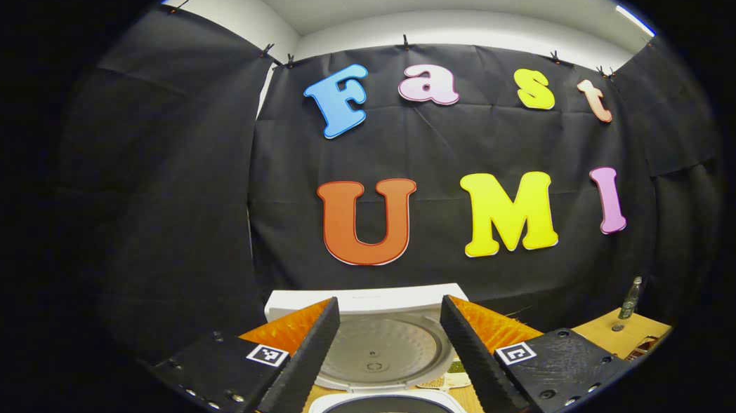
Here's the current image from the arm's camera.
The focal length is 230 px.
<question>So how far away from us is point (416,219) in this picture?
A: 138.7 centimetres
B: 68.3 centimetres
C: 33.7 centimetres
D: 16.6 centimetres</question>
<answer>B</answer>
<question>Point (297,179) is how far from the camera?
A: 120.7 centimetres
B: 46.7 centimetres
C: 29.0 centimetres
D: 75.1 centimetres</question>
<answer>D</answer>
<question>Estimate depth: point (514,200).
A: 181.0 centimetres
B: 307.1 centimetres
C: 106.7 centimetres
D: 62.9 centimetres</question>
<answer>D</answer>
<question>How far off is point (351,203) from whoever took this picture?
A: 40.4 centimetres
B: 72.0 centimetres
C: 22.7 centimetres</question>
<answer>B</answer>
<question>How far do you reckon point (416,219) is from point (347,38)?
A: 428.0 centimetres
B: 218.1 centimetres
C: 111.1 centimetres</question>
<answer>C</answer>
